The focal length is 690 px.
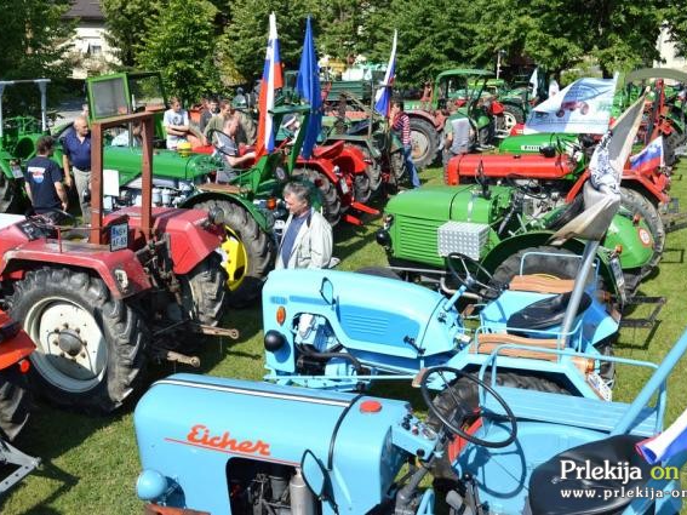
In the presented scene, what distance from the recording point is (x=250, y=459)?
114 inches

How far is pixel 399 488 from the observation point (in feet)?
9.01

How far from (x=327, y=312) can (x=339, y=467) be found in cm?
161

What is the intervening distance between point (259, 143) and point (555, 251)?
10.2 feet

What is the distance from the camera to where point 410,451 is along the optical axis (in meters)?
2.69

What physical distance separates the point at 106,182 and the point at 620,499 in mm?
5091

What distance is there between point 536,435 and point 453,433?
1.37 feet

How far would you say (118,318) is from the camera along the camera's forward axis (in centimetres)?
433

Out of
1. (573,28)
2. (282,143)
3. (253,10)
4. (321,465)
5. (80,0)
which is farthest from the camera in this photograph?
(80,0)

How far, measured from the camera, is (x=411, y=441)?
8.83 ft

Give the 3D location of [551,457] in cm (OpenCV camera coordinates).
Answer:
(85, 82, 282)

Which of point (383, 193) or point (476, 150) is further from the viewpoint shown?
point (476, 150)

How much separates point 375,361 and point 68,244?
7.20ft

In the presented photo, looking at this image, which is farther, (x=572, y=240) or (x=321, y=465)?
(x=572, y=240)

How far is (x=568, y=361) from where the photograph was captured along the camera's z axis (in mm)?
3645

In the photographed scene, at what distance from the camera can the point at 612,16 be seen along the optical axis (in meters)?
16.5

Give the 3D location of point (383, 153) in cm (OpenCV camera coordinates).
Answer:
(61, -158, 1049)

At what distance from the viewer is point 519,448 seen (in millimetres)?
2999

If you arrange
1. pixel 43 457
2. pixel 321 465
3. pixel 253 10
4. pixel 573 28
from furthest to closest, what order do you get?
pixel 253 10 > pixel 573 28 > pixel 43 457 > pixel 321 465

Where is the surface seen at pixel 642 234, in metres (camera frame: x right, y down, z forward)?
(2.83, -0.22, 6.51)

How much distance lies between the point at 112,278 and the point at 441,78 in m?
12.5

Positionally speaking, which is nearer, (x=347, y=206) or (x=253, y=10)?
(x=347, y=206)

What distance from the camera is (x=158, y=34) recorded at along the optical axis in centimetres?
1818
